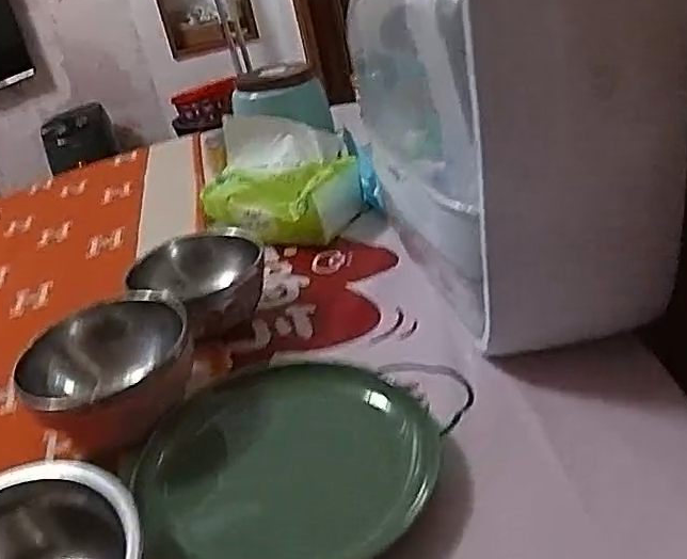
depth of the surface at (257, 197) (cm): 61
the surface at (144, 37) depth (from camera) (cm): 198
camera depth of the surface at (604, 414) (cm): 37
